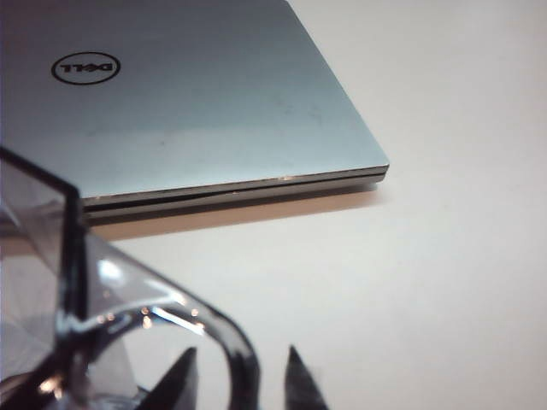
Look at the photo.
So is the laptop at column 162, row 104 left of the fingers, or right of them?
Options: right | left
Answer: left
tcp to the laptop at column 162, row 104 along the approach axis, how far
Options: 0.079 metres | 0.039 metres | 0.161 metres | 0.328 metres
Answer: 0.161 metres
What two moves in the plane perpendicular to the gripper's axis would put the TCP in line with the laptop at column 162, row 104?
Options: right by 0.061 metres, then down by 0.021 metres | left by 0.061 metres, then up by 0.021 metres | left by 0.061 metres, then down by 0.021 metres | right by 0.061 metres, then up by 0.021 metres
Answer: left by 0.061 metres, then up by 0.021 metres
